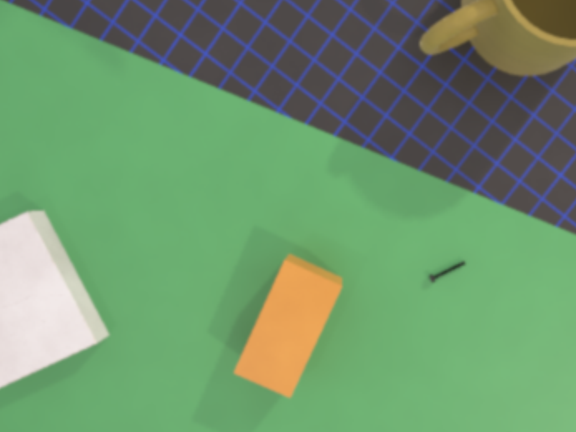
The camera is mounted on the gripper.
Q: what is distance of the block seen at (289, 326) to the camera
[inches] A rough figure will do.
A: Looks like 14 inches.
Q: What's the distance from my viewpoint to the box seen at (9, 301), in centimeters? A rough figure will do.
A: 39 centimeters, roughly.
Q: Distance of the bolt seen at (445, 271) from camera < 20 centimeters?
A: nope
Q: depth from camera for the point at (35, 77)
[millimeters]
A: I'd estimate 404 millimeters.
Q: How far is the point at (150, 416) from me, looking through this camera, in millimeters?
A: The depth is 407 millimeters.
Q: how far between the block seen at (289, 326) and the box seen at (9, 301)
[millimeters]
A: I get 168 millimeters.
